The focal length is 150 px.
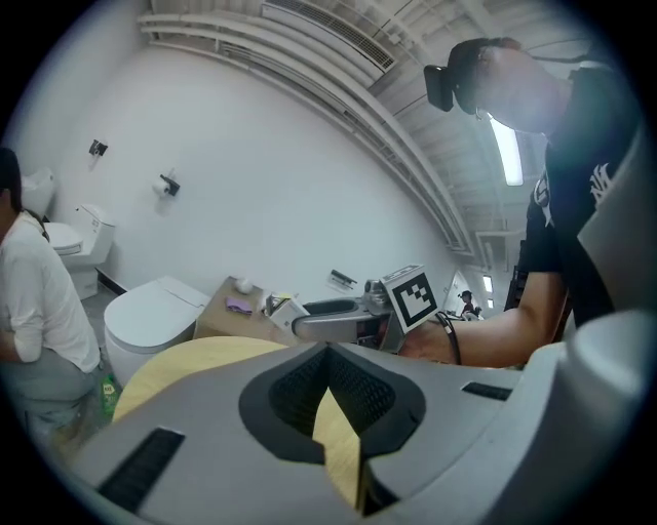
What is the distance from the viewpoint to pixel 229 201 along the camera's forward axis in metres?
1.04

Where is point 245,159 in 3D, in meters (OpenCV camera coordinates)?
(-0.664, -0.853, 1.031)

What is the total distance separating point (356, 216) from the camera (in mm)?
1560

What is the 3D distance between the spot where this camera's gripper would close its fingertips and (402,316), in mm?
100

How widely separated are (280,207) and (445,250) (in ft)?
9.67

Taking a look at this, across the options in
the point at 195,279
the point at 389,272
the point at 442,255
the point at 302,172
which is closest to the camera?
the point at 195,279

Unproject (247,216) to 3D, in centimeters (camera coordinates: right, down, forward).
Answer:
(-63.2, -37.6, 112.1)

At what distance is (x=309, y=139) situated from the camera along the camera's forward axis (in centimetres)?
122.6

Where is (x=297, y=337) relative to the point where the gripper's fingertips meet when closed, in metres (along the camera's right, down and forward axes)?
(-0.046, 0.038, 0.070)

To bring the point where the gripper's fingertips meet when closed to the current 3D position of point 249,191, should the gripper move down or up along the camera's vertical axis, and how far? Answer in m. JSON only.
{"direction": "up", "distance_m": 0.637}

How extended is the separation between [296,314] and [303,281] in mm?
1221

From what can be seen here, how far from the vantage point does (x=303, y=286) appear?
1.41 meters

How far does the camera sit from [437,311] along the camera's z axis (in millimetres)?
171

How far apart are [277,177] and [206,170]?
1.901 ft

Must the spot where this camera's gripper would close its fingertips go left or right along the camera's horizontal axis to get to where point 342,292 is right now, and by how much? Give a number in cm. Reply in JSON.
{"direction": "right", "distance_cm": 14.5}

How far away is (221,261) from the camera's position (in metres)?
1.08

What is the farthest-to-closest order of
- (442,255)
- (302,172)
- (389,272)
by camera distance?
(442,255) → (389,272) → (302,172)

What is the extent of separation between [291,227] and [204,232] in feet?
2.28

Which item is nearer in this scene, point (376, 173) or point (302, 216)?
point (302, 216)

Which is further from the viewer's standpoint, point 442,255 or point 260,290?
point 442,255

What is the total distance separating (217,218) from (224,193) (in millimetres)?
208

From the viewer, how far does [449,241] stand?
239.3cm

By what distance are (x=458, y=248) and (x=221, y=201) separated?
3.64 meters

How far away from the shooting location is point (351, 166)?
1.46m

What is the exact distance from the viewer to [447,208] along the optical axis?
1.82 m

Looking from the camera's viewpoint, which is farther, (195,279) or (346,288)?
(346,288)

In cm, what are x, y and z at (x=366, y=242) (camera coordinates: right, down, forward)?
(43.0, -23.9, 165.9)
